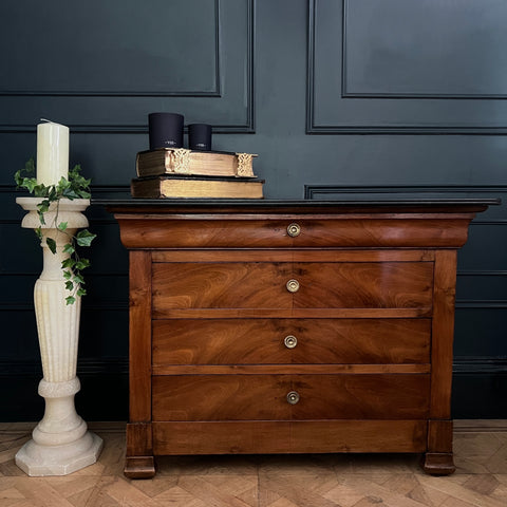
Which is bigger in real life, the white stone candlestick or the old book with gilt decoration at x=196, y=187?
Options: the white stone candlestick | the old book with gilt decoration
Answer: the white stone candlestick
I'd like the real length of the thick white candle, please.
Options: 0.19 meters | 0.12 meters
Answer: 0.19 meters
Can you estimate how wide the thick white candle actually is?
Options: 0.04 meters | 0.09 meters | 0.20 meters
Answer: 0.09 meters
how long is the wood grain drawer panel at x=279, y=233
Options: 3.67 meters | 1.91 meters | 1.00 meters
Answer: 1.00 meters
